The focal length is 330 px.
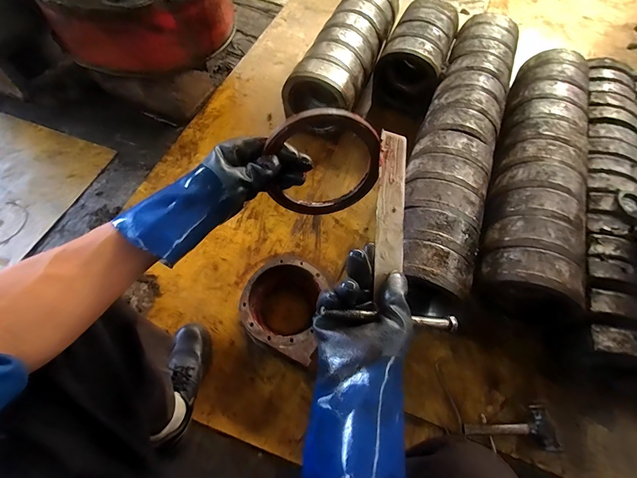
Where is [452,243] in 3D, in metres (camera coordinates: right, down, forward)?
(0.294, 0.009, 0.722)

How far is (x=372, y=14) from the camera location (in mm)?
1112

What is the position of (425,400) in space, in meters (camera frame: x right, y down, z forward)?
(0.250, 0.376, 0.766)

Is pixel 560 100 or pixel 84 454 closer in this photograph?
pixel 84 454

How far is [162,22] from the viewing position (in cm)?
87.3

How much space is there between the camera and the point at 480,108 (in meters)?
0.920

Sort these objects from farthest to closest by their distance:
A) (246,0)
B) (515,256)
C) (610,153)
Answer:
(246,0) → (610,153) → (515,256)

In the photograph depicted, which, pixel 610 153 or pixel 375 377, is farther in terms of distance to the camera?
pixel 610 153

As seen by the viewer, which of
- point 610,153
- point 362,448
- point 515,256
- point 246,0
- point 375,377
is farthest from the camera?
point 246,0

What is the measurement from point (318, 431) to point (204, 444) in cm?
55.8

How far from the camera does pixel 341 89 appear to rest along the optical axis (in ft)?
3.231

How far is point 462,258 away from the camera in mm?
719

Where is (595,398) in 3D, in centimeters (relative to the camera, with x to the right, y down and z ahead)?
(65.7, 37.8, 78.0)

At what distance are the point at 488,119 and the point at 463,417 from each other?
771 mm

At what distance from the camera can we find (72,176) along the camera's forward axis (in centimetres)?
99.1

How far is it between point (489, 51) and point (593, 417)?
3.425 ft

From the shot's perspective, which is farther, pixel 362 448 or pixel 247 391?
pixel 247 391

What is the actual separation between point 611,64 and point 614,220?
0.665 meters

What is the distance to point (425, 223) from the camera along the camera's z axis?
75.1cm

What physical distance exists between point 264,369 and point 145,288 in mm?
368

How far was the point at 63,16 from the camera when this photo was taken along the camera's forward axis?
847 mm

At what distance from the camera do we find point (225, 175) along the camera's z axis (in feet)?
1.245

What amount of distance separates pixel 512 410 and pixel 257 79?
1.341 metres
